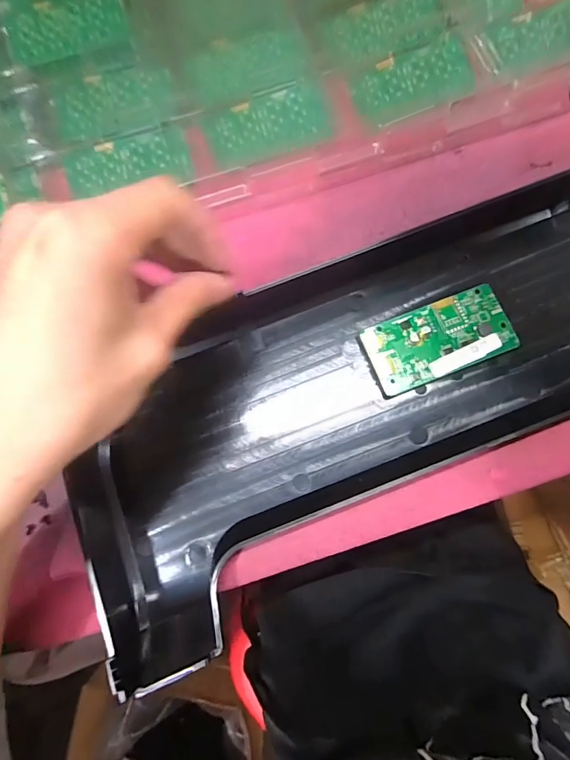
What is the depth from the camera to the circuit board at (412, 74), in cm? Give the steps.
Edge pixels: (354, 105), (469, 60)
Real size across the view ≈ 9.5 cm
Size in the image = √((469 − 354)² + (105 − 60)²) = 123 px
Focal length ≈ 430 px
Distance = focal length × real size / size in the image = 430 × 9.5 / 123 = 33.2 cm
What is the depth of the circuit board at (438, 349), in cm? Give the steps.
Edge pixels: (370, 368), (504, 312)
Real size across the view ≈ 9.7 cm
Size in the image = √((504 − 370)² + (368 − 312)²) = 145 px
Distance = focal length × real size / size in the image = 430 × 9.7 / 145 = 28.8 cm
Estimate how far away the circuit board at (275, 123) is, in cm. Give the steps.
Edge pixels: (209, 147), (326, 102)
Real size across the view ≈ 9.5 cm
Size in the image = √((326 − 209)² + (147 − 102)²) = 125 px
Distance = focal length × real size / size in the image = 430 × 9.5 / 125 = 32.7 cm
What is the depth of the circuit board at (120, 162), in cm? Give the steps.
Edge pixels: (64, 171), (189, 154)
Real size across the view ≈ 9.5 cm
Size in the image = √((189 − 64)² + (171 − 154)²) = 126 px
Distance = focal length × real size / size in the image = 430 × 9.5 / 126 = 32.4 cm
